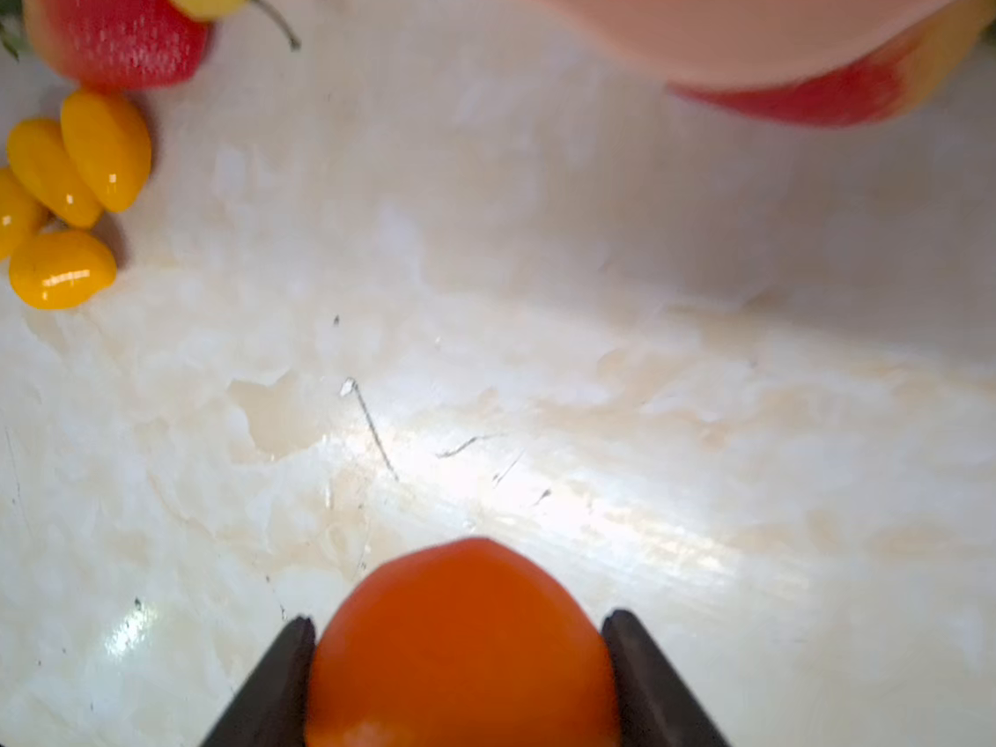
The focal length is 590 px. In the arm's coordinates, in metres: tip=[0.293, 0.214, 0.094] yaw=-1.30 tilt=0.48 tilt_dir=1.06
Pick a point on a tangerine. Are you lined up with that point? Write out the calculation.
Tangerine: at (463, 702)
Spot straight below the gripper: (468, 654)
Gap right in the picture ~ 0.007 m
Gap up in the picture ~ 0.010 m (measured in the arm's xy plane; from this camera angle, the point appears below the landing spot)
Picture right, in the arm's axes = (cos(yaw), sin(yaw)) = (cos(-1.30), sin(-1.30)) = (0.267, -0.964)
Picture up, in the arm's axes = (-sin(yaw), cos(yaw)) = (0.964, 0.267)
Move = gap right * picture right + gap up * picture up = 0.007 * (0.267, -0.964) + 0.010 * (0.964, 0.267) = (0.012, -0.004) m
New position = tip + move = (0.293, 0.214) + (0.012, -0.004) = (0.305, 0.210) m
Length of the move = sqrt(0.012**2 + (-0.004)**2) = 0.013 m
Lined up (within 0.02 m)? 0.013 < 0.02, so yes
